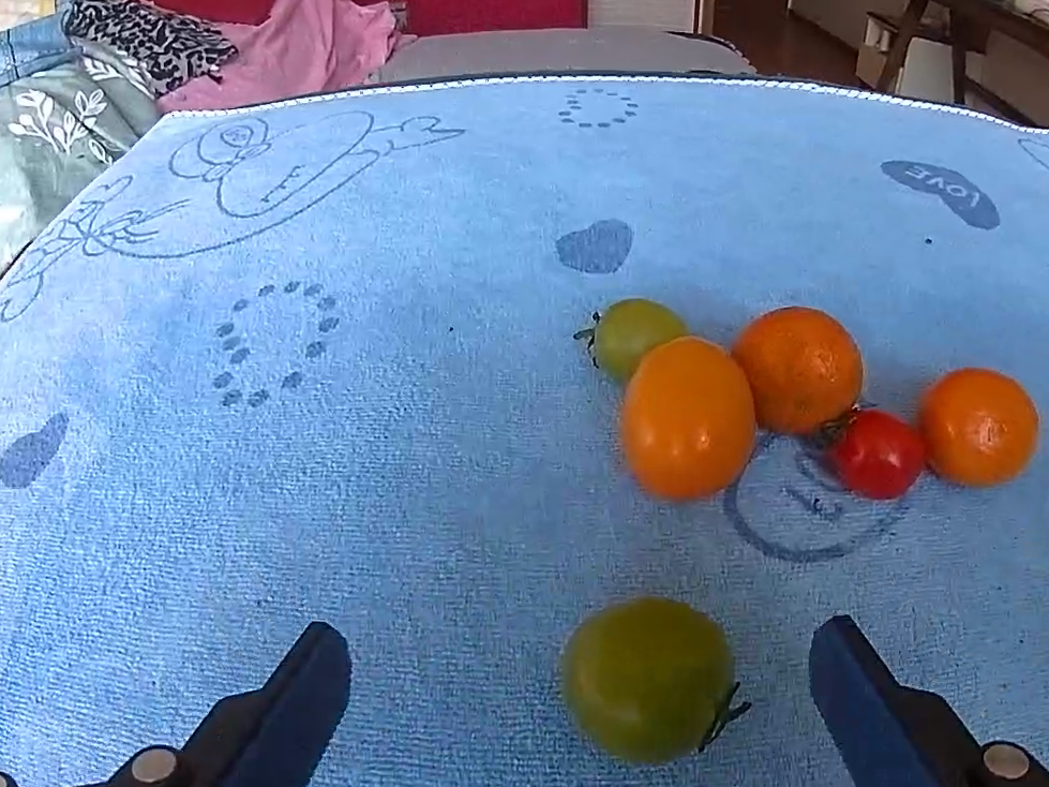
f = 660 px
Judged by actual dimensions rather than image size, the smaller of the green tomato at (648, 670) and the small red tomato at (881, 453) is the small red tomato.
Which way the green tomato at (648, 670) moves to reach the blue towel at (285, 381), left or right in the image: left.
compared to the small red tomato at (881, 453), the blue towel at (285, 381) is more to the left in this shot.
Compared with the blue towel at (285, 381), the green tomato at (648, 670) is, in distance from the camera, closer.
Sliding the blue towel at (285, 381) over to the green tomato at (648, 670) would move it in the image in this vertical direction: down.
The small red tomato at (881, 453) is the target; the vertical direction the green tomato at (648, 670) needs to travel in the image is up.
